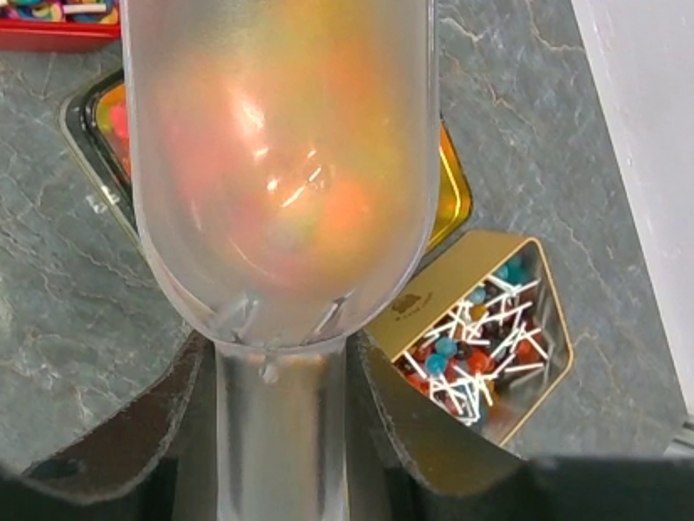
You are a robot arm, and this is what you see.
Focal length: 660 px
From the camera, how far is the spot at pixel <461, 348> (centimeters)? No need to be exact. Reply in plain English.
The estimated depth of the spot at pixel <461, 348> from the camera is 45 cm.
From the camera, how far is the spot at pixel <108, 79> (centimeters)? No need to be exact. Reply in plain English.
The estimated depth of the spot at pixel <108, 79> from the camera is 26 cm.
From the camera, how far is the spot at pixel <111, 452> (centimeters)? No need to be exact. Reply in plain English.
The estimated depth of the spot at pixel <111, 452> from the camera is 8 cm.
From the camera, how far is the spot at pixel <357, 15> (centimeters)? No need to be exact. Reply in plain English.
The estimated depth of the spot at pixel <357, 15> from the camera is 12 cm.
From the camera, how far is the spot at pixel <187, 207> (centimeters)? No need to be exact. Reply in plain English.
The estimated depth of the spot at pixel <187, 207> from the camera is 12 cm.
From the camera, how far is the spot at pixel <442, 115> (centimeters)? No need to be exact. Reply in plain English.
The estimated depth of the spot at pixel <442, 115> from the camera is 45 cm.
